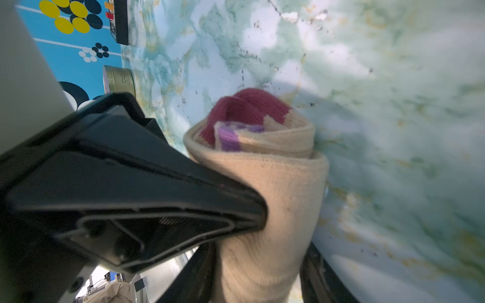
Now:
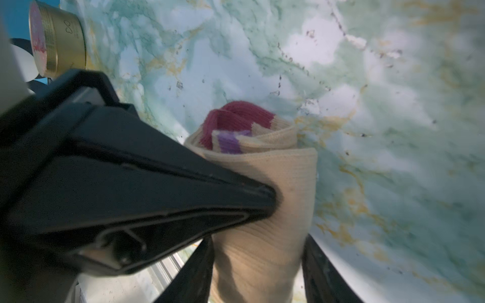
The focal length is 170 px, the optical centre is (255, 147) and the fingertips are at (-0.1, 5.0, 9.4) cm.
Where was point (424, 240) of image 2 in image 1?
[391, 211]
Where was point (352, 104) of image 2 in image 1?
[296, 76]
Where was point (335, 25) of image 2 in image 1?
[272, 9]
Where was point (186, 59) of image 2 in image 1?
[185, 79]
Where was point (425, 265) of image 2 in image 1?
[398, 243]
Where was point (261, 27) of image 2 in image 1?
[225, 33]
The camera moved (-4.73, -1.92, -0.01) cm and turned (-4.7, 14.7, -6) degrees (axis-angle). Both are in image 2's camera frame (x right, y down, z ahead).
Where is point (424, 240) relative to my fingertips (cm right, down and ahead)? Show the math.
Match in image 1: (391, 211)
Lens distortion: small
With the camera's turn undone = (391, 211) rotated by (4.7, -14.7, 6) degrees = (323, 197)
Shift in x = 323 - 424 = -101 px
Pixels from centre = 323 - 255 = 68 px
Depth = (focal length × move right - pixels from centre × move ahead) / shift = (170 × (-4.73) - 68 × (-0.01)) / (-101) = (-804.1 - (-0.68)) / (-101) = -803.42 / (-101) = 8.0 cm
Right of the camera ≈ 7.9 cm
Down from the camera ≈ 4.1 cm
From the fingertips = (right, down, depth) - fingertips = (7.9, 4.1, 8.0) - (-0.1, 5.0, 9.4) = (8.0, -0.9, -1.4) cm
Would closing now pinch that exact spot? no
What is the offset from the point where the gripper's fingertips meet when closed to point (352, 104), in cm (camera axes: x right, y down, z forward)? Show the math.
Match in image 1: (296, 76)
Lens distortion: small
With the camera's turn undone = (296, 76) rotated by (4.7, -14.7, 6) degrees = (260, 64)
Shift in x = 260 - 352 = -92 px
Pixels from centre = 260 - 255 = 5 px
Depth = (focal length × move right - pixels from centre × move ahead) / shift = (170 × (-4.73) - 5 × (-0.01)) / (-92) = (-804.1 - (-0.05)) / (-92) = -804.05 / (-92) = 8.7 cm
Right of the camera = (x - centre x) × depth / focal length = (352 - 255) × 8.7 / 170 = 5.0 cm
Down from the camera = (y - centre y) × depth / focal length = (104 - 147) × 8.7 / 170 = -2.2 cm
From the fingertips = (right, down, depth) - fingertips = (5.0, -2.2, 8.7) - (-0.1, 5.0, 9.4) = (5.1, -7.2, -0.7) cm
Would closing now pinch that exact spot? no
